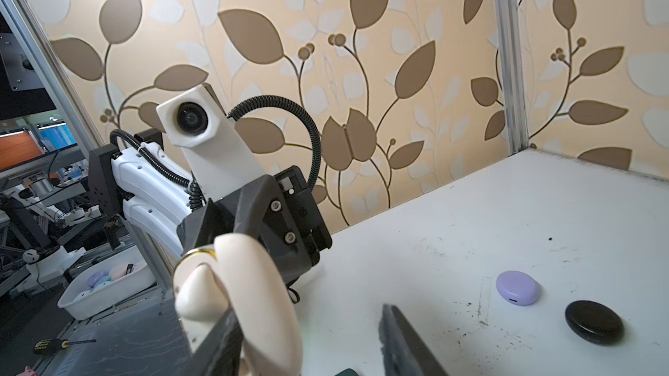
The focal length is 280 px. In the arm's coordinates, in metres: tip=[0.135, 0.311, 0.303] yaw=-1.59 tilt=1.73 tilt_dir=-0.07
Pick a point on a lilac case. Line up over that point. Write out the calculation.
Lilac case: pixel (518, 287)
Spot straight below the gripper: (309, 326)
Offset right in the picture ≈ 0.223 m
Offset up in the picture ≈ 0.245 m
Picture right, in the arm's axes = (cos(yaw), sin(yaw)) = (cos(-1.59), sin(-1.59)) = (-0.019, -1.000)
Picture up, in the arm's axes = (-sin(yaw), cos(yaw)) = (1.000, -0.019)
Move = offset right · picture right + offset up · picture up = 0.223 · (-0.019, -1.000) + 0.245 · (1.000, -0.019) = (0.241, -0.228) m
Goal = tip + move = (0.135, 0.311) + (0.241, -0.228) = (0.376, 0.083) m
Distance to move = √(0.241² + (-0.228)²) = 0.332 m
Lined up before the move (within 0.02 m)? 0.332 ≥ 0.02, so no
